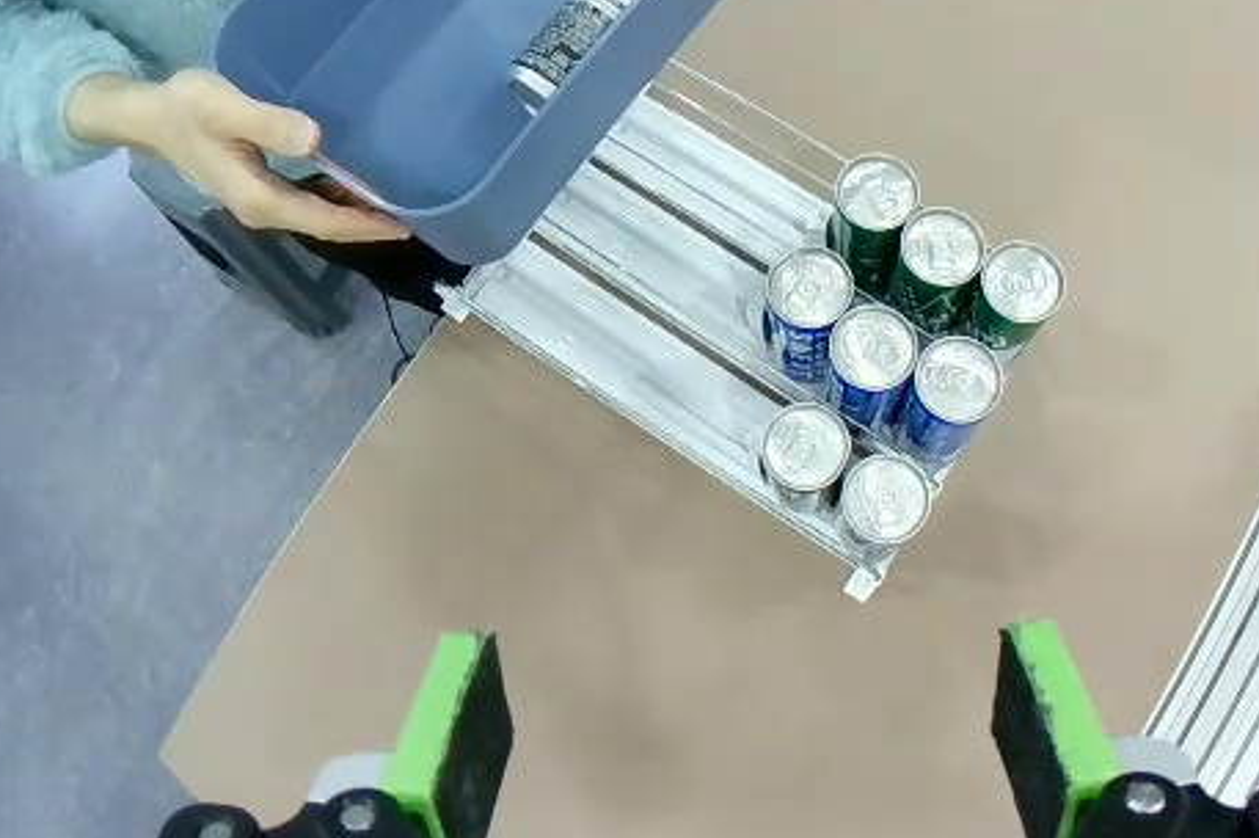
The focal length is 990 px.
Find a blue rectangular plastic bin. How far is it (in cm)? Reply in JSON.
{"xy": [392, 20], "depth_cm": 56.4}
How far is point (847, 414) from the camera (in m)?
0.64
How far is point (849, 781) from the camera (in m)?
0.63
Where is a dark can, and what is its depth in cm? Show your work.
Pixel: (943, 241)
Endpoints: (898, 262), (974, 278)
Size in the image = √((974 - 898)² + (278 - 262)²) = 78 px
Physical size ≈ 4.6 cm
Depth = focal length · physical size / size in the image = 990 · 4.6 / 78 = 58.4 cm
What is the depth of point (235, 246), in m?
1.37
